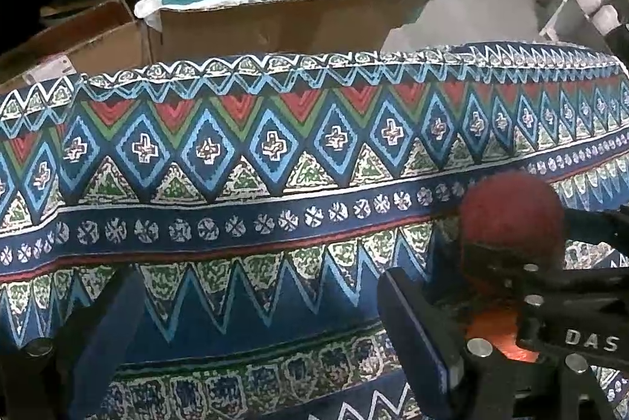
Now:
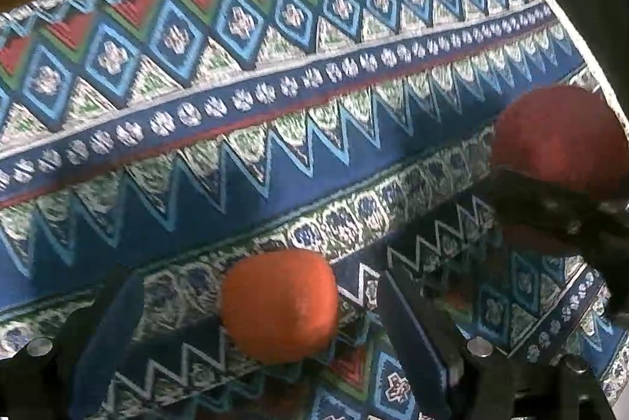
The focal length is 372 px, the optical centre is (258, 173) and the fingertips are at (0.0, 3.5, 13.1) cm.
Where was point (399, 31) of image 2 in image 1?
[536, 147]
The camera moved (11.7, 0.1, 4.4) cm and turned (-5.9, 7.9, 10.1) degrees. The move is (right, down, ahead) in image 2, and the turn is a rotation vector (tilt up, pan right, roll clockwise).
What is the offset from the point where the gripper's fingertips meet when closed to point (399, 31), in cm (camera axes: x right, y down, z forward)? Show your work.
In image 1: (536, 147)
Lens distortion: too large to triangulate
Depth ~ 22.3 cm
Right of the camera ~ 9.4 cm
Down from the camera ~ -9.5 cm
Offset = (right, down, depth) - fingertips = (9.4, -9.5, 22.3) - (0.0, 3.5, 13.1) = (9.4, -13.0, 9.2) cm
Would closing now pinch that exact spot? no
